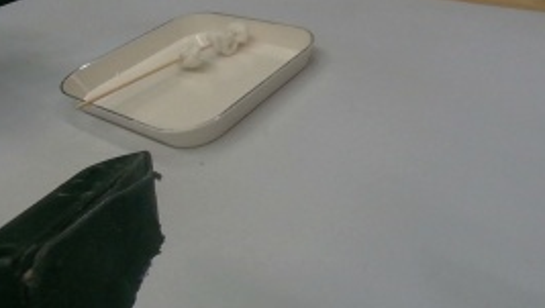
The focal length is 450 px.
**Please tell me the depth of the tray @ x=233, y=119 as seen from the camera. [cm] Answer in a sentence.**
Along the camera's viewing axis, the tray @ x=233, y=119 is 28.5 centimetres out.

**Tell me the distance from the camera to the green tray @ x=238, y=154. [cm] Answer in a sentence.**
I'd need a view that shows the green tray, and this one doesn't.

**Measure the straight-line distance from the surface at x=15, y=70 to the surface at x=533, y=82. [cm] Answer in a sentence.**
Measured in 3D, the distance from the surface at x=15, y=70 to the surface at x=533, y=82 is 42.9 centimetres.

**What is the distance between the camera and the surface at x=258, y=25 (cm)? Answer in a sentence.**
From the look of it, the surface at x=258, y=25 is 37.8 centimetres from the camera.

